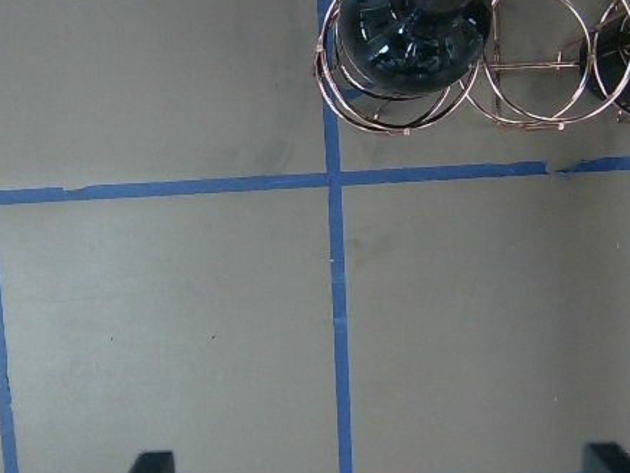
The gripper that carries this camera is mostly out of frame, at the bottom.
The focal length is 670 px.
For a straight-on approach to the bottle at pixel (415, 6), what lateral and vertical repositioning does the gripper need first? 2.5 centimetres right, 13.3 centimetres up
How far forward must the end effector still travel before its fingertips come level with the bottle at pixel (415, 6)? 12.5 centimetres
